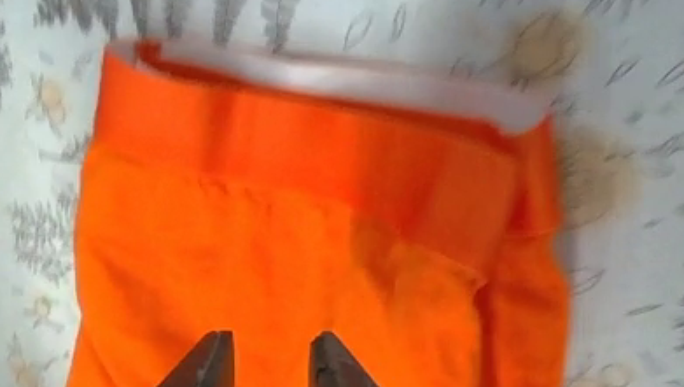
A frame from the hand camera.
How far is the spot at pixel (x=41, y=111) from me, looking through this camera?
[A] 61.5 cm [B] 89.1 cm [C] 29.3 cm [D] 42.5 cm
[C] 29.3 cm
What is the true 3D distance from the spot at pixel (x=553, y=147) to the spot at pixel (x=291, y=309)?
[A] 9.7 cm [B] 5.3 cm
[A] 9.7 cm
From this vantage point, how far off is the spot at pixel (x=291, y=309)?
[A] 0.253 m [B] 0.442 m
[A] 0.253 m
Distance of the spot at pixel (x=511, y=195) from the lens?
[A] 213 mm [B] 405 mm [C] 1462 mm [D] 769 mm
[A] 213 mm
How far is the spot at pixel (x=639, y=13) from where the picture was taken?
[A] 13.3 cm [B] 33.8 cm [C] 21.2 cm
[C] 21.2 cm
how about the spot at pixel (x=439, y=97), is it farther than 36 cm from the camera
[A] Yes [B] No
[B] No
